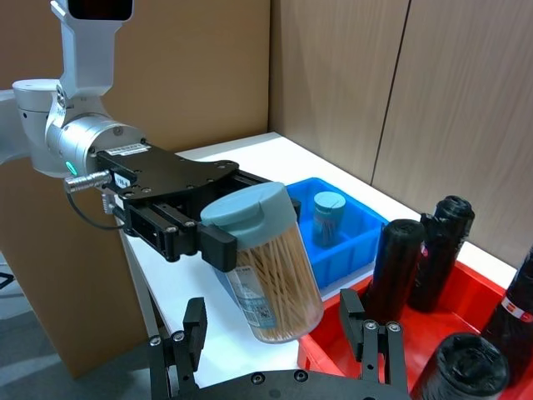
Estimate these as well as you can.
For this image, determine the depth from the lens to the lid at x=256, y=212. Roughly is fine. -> roughly 16 cm
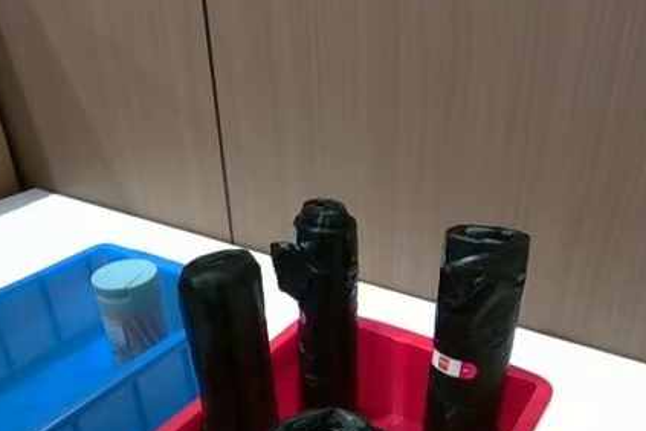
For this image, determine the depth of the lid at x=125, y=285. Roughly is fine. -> roughly 45 cm
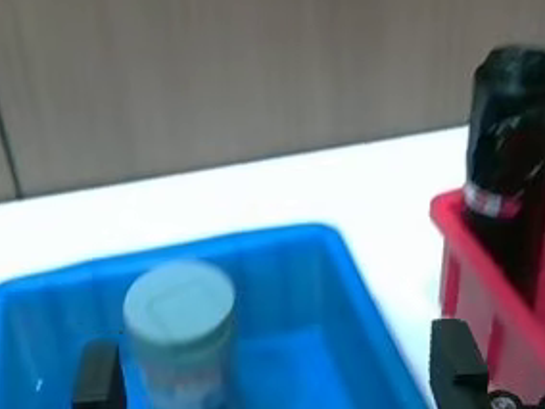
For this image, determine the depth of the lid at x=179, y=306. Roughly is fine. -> roughly 32 cm
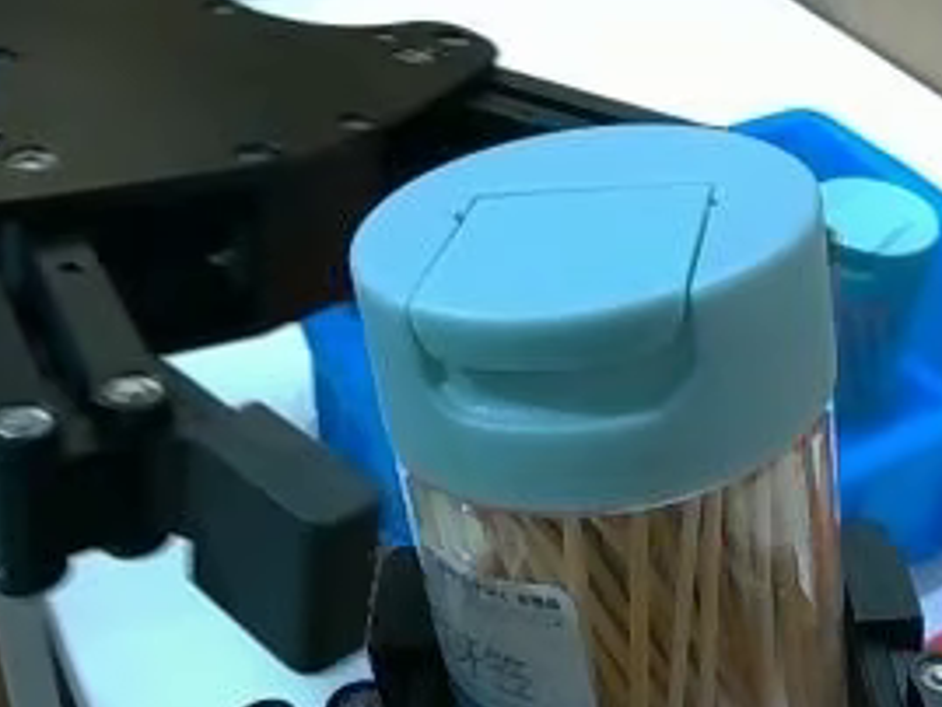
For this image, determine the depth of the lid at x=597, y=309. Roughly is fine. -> roughly 12 cm
